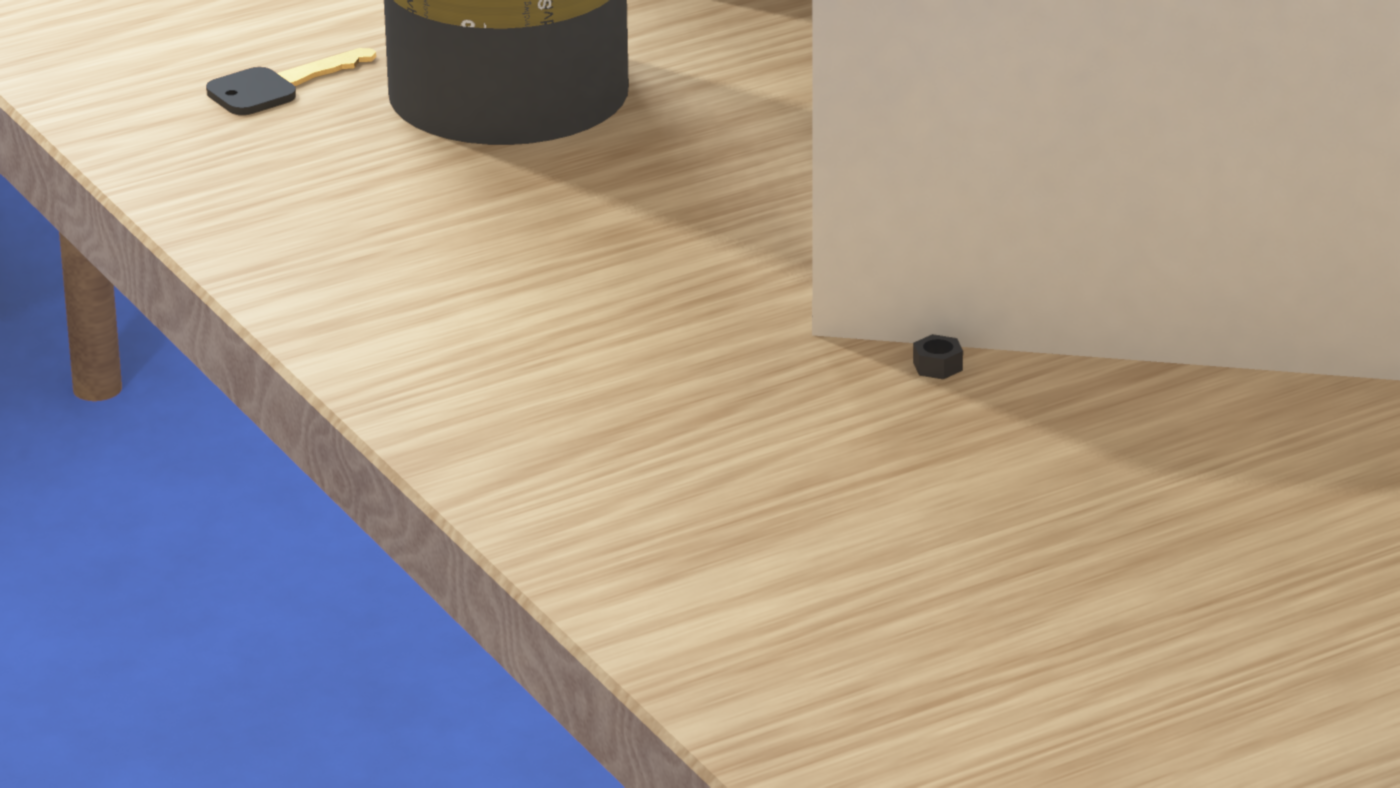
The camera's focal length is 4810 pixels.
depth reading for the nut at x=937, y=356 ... 1.36 m.
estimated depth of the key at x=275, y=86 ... 1.52 m.
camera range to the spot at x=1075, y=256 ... 1.35 m.
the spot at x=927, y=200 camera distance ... 1.35 m.
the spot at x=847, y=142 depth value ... 1.35 m.
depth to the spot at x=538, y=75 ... 1.48 m.
